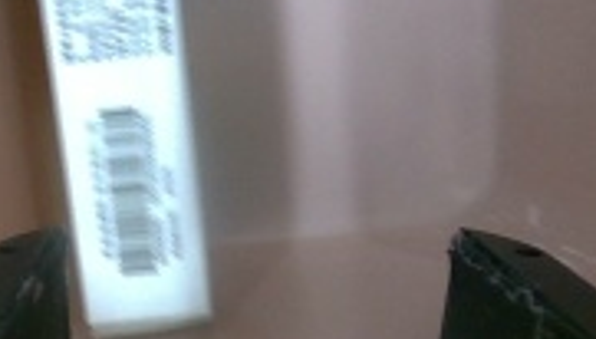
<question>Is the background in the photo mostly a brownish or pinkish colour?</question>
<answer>Yes, it is</answer>
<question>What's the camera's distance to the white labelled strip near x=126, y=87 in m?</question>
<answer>0.151</answer>
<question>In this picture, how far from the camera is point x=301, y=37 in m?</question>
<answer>0.244</answer>
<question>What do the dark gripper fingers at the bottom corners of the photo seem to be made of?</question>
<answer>Black plastic or rubber</answer>
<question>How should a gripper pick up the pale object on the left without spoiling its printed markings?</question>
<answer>Grip it gently by its side edges and avoid scraping the printed face.</answer>
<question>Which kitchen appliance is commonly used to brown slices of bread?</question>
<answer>A toaster</answer>
